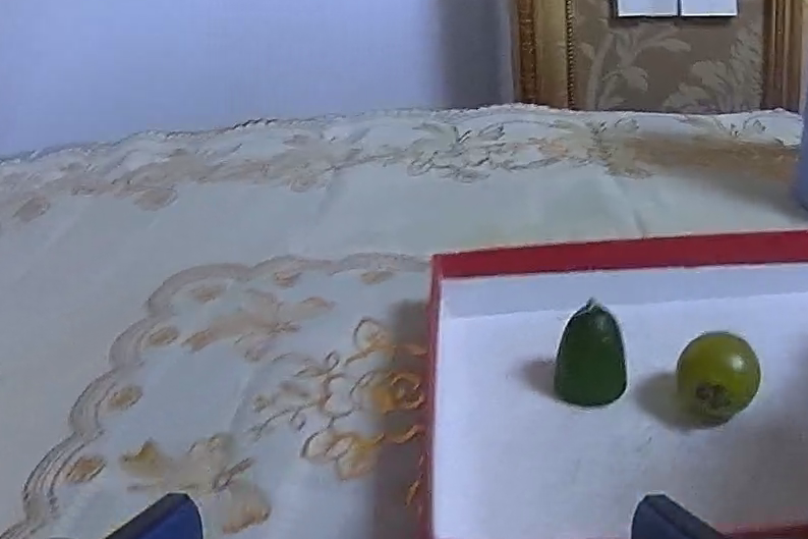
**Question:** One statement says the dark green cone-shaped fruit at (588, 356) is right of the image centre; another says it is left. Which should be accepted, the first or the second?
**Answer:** The first

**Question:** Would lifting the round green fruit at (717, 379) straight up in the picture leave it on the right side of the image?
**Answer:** Yes

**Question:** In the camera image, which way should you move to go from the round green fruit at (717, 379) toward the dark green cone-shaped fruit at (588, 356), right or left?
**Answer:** Left

